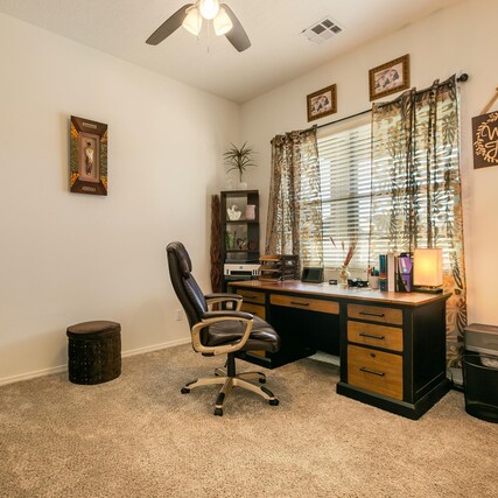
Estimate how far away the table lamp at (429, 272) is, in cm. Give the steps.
Endpoints: (427, 248), (427, 291)
Physical size ≈ 30.6 cm
Size in the image = 291 − 248 = 43 px
Focal length ≈ 340 px
Depth = focal length × physical size ÷ size in the image = 340 × 30.6 ÷ 43 = 242.0 cm
